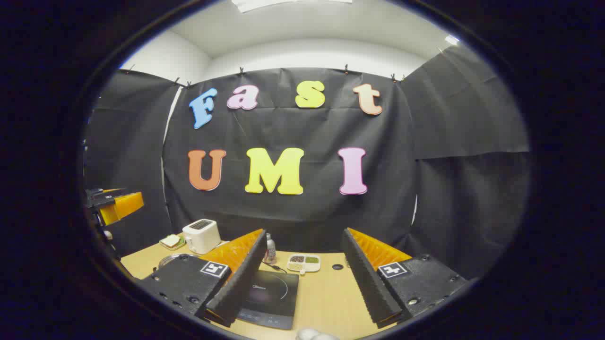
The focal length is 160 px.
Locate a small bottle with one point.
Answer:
(270, 249)

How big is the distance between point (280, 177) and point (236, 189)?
274 mm

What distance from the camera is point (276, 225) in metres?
0.767

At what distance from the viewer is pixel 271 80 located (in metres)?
0.864

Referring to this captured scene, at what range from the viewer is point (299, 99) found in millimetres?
839

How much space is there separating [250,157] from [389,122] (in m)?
0.861

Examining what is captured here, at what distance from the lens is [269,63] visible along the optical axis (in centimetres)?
90.8

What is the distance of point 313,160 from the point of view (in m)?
0.784

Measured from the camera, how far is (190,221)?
0.772m

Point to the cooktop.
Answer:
[272, 296]

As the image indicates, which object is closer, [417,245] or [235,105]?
[417,245]

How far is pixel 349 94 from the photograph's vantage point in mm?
823

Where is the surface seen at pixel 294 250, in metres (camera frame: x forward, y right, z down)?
(0.759, -0.050, 0.496)

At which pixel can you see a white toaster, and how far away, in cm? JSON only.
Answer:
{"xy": [201, 235], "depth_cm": 56.1}

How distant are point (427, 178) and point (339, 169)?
0.524m

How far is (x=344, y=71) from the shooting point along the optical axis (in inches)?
33.10

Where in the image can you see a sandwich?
[170,242]

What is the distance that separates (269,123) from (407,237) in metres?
1.183

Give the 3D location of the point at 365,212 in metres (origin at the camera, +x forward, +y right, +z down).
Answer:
(0.743, 0.337, 0.238)
